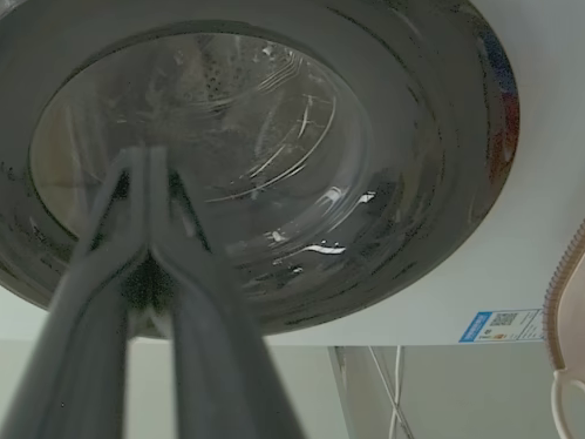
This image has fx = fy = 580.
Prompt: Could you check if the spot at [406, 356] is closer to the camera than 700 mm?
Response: no

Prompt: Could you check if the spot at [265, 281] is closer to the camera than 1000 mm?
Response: yes

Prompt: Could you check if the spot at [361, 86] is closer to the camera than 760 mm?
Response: yes

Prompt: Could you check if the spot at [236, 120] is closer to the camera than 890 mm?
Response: yes

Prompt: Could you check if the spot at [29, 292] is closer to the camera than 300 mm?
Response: no

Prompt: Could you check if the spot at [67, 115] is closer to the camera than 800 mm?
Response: yes

